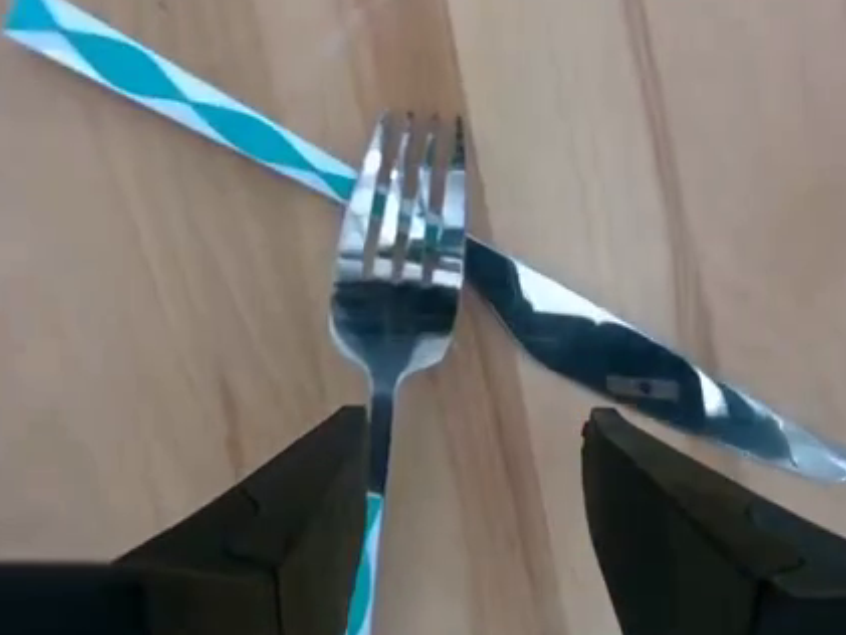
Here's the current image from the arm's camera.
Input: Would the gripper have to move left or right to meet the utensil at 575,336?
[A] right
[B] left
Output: A
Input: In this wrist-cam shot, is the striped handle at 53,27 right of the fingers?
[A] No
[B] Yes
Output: A
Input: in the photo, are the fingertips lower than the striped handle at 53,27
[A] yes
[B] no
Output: A
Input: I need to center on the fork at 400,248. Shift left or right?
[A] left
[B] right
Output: A
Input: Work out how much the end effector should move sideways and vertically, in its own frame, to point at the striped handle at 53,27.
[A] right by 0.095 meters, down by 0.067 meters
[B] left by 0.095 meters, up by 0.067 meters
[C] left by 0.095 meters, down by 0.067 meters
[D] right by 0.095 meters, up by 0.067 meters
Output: B
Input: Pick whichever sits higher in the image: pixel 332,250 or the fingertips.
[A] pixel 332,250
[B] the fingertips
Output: A
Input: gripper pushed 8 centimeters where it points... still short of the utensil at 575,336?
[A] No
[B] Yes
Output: A
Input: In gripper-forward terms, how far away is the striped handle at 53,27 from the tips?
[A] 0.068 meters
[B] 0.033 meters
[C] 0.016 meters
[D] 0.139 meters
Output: A
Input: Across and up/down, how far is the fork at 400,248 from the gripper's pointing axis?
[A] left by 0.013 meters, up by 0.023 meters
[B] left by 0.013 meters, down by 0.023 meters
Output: A
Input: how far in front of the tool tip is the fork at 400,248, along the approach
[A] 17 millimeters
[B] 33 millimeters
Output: B
